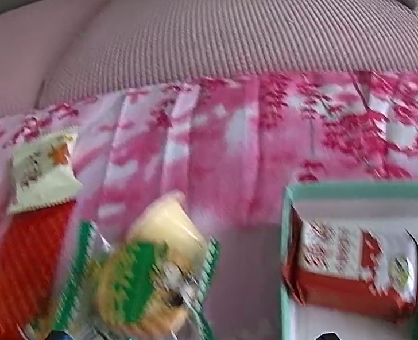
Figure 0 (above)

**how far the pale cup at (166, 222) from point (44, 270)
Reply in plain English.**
A straight line from the pale cup at (166, 222) to point (44, 270) would be 9.3 centimeters long.

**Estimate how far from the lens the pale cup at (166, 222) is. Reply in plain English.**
Relative to the camera, the pale cup at (166, 222) sits at a depth of 18.7 centimeters.

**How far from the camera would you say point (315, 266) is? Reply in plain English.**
In this image, the depth of point (315, 266) is roughly 16.3 centimeters.

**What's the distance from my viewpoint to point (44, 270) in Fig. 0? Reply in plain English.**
Point (44, 270) in Fig. 0 lies at roughly 20.5 centimeters from the camera.

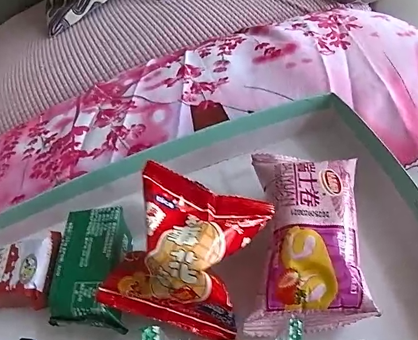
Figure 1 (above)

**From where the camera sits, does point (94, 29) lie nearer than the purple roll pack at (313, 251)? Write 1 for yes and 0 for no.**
0

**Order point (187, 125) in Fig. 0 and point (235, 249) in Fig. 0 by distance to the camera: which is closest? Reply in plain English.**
Between point (187, 125) in Fig. 0 and point (235, 249) in Fig. 0, the one more in the foreground is point (235, 249) in Fig. 0.

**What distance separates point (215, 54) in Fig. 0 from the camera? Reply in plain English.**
The camera sees point (215, 54) in Fig. 0 at a depth of 37.5 centimeters.

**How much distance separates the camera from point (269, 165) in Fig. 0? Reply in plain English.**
From the lens, point (269, 165) in Fig. 0 is about 24.6 centimeters away.

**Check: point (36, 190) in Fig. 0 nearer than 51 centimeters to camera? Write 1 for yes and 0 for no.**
1

